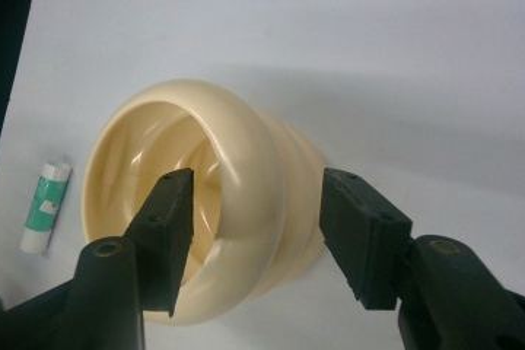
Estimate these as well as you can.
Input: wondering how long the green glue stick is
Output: Around 9.8 centimetres
